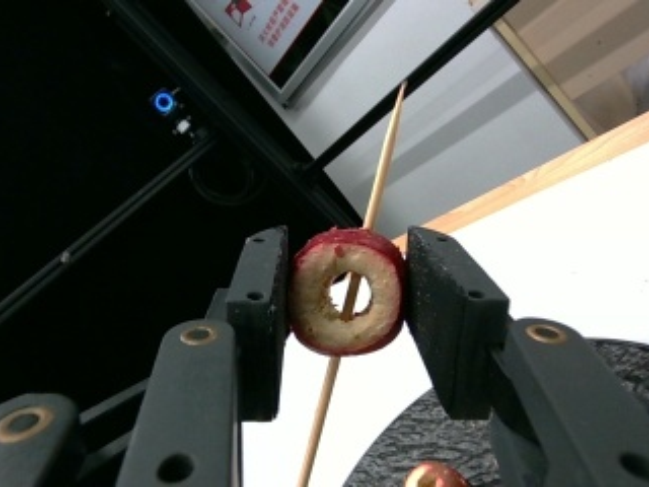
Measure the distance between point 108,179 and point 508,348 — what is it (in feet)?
4.389

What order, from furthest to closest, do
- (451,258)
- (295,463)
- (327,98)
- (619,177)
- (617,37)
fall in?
(327,98), (617,37), (295,463), (619,177), (451,258)

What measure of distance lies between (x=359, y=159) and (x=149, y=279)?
0.850 meters

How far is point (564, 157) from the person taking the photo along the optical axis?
427 millimetres

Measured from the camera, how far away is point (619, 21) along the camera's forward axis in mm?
1142

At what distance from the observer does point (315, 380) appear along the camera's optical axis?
0.443 meters

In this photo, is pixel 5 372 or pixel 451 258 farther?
pixel 5 372

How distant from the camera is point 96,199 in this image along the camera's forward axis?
3.913 feet

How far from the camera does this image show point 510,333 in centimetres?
7.1

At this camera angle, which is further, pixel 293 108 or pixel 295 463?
pixel 293 108

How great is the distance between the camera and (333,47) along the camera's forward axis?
1.433 meters

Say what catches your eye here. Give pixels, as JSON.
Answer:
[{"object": "cored red fruit ring", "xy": [347, 293]}]

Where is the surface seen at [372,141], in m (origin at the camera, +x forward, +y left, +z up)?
(1.569, -0.169, 0.364)

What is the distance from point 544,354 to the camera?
6.4 centimetres

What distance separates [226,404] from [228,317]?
2.1 centimetres

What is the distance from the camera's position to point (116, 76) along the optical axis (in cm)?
131.7

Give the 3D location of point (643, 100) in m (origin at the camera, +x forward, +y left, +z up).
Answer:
(1.547, -1.110, 0.498)

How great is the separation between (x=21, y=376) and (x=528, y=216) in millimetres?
1129
